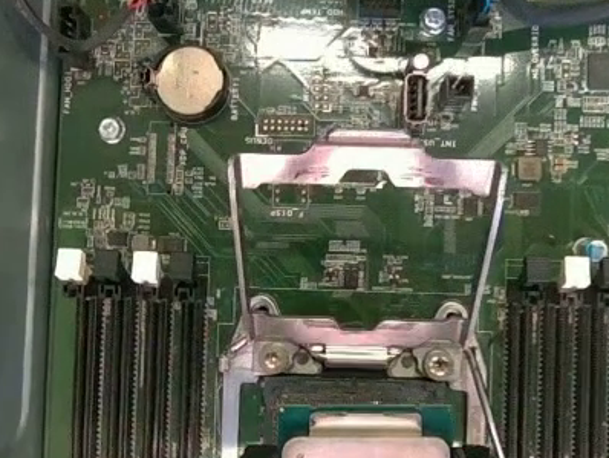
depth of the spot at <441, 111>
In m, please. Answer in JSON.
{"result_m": 0.178}
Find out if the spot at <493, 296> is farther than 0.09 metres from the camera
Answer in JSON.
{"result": true}
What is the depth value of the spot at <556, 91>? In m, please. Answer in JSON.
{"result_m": 0.177}
